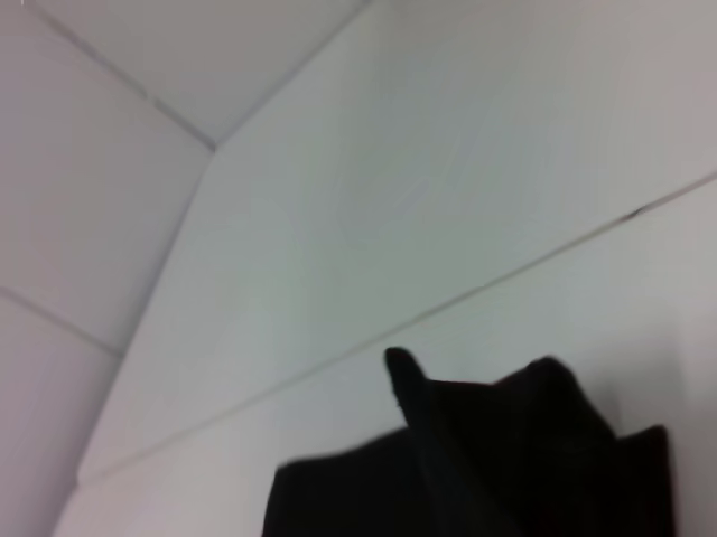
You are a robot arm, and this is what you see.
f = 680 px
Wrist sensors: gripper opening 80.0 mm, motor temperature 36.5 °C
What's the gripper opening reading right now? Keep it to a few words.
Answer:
80.0 mm
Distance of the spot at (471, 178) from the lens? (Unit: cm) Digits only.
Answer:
47.9
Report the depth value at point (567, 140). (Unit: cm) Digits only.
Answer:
41.7
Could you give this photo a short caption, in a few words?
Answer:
Dark shape against pale, seamed panels
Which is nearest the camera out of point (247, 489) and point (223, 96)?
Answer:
point (247, 489)
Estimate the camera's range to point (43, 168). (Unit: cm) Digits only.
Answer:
94.8
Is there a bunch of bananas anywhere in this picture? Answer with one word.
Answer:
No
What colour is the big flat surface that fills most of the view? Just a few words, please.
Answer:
White or pale grey
